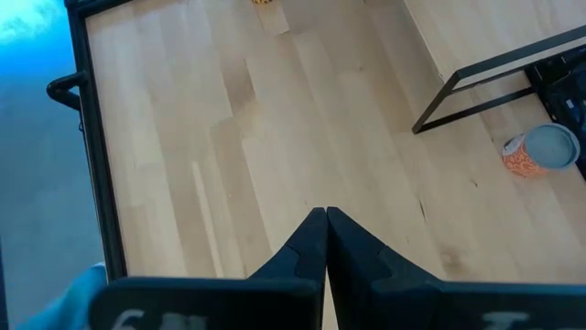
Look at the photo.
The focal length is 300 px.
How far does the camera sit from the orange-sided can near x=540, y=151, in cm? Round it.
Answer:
About 39 centimeters
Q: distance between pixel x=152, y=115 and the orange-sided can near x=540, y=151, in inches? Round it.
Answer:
About 24 inches
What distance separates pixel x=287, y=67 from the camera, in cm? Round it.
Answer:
About 52 centimeters
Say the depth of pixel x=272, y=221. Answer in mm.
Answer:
About 471 millimeters
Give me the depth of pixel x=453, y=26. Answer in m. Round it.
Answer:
About 0.34 meters
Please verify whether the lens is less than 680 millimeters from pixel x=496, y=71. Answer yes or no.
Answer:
Yes
